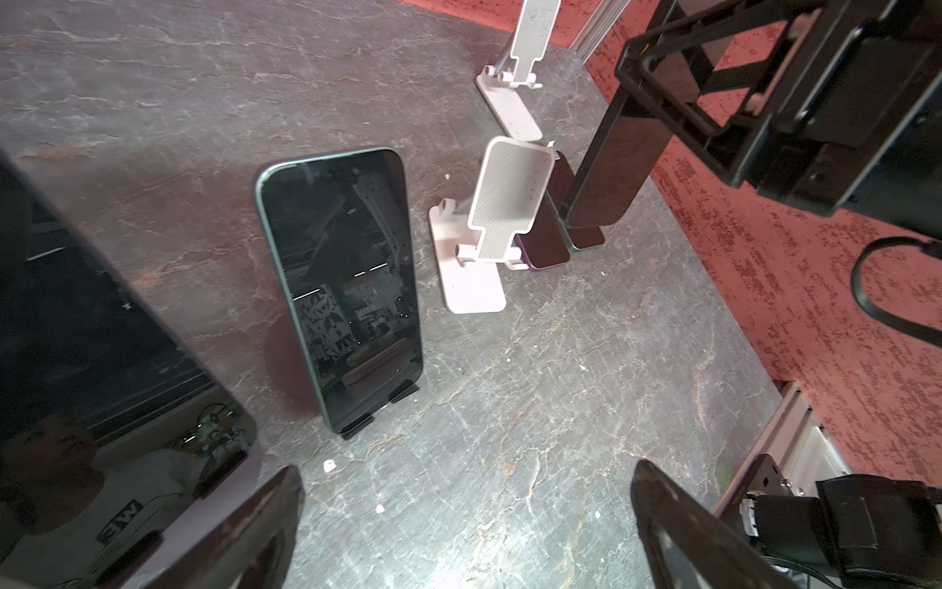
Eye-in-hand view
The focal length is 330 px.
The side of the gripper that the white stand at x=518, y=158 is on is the right.
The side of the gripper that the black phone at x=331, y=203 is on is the left.
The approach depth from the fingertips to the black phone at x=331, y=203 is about 8.6cm.
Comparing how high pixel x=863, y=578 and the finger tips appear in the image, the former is lower.
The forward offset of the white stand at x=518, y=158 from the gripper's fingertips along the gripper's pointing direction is 20.4cm.
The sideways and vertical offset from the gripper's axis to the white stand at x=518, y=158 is 3.9cm right and 5.9cm up.
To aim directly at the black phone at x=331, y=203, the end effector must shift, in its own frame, up.
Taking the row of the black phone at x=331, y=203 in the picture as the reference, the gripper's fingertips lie below it.
